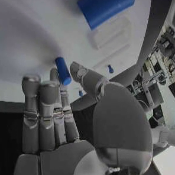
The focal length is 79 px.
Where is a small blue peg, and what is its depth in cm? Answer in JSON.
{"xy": [63, 71], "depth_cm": 11.8}
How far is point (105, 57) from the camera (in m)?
0.191
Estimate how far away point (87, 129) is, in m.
1.532
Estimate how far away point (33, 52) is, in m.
0.100
